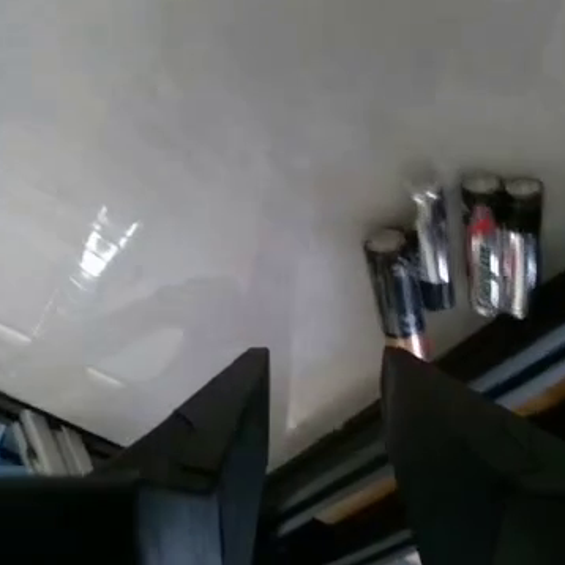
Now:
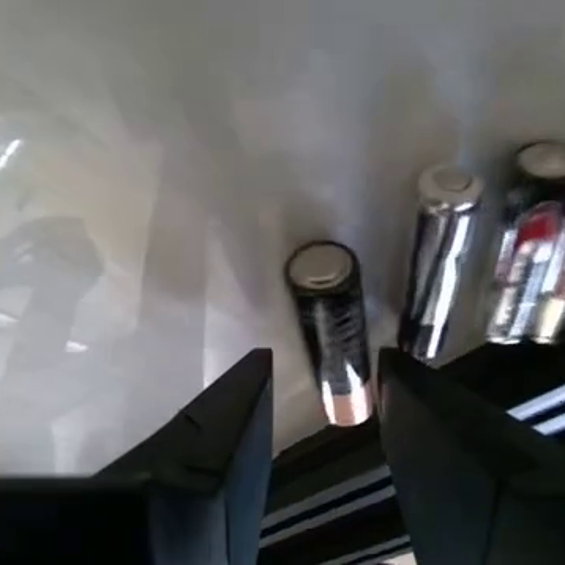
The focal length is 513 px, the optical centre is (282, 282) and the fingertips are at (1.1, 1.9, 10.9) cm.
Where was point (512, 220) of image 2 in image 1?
[467, 220]
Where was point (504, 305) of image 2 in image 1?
[477, 280]
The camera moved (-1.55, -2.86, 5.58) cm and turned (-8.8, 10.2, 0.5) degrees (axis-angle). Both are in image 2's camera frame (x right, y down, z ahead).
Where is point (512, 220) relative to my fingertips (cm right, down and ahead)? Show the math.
In image 1: (467, 220)
Lens distortion: small
With the camera's turn undone = (467, 220) rotated by (8.8, -10.2, -0.5) degrees = (372, 141)
Parallax in x = 372 - 512 = -140 px
Pixels from centre = 372 - 282 = 90 px
Depth = (focal length · move right - pixels from centre · move ahead) / parallax = (513 · (-1.55) - 90 · 5.58) / (-140) = (-795.15 - 502.2) / (-140) = -1297.35 / (-140) = 9.3 cm
Right of the camera = (x - centre x) · depth / focal length = (512 - 282) · 9.3 / 513 = 4.2 cm
Down from the camera = (y - centre y) · depth / focal length = (220 - 282) · 9.3 / 513 = -1.1 cm
From the fingertips = (right, down, depth) - fingertips = (4.2, -1.1, 9.3) - (1.1, 1.9, 10.9) = (3.1, -3.0, -1.6) cm
Between the fingers? no
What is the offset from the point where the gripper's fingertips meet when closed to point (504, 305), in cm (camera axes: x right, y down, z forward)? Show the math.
In image 1: (477, 280)
Lens distortion: small
With the camera's turn undone = (477, 280) rotated by (8.8, -10.2, -0.5) degrees = (379, 201)
Parallax in x = 379 - 504 = -125 px
Pixels from centre = 379 - 282 = 97 px
Depth = (focal length · move right - pixels from centre · move ahead) / parallax = (513 · (-1.55) - 97 · 5.58) / (-125) = (-795.15 - 541.26) / (-125) = -1336.41 / (-125) = 10.7 cm
Right of the camera = (x - centre x) · depth / focal length = (504 - 282) · 10.7 / 513 = 4.6 cm
Down from the camera = (y - centre y) · depth / focal length = (305 - 282) · 10.7 / 513 = 0.5 cm
From the fingertips = (right, down, depth) - fingertips = (4.6, 0.5, 10.7) - (1.1, 1.9, 10.9) = (3.5, -1.4, -0.2) cm
Between the fingers? maybe
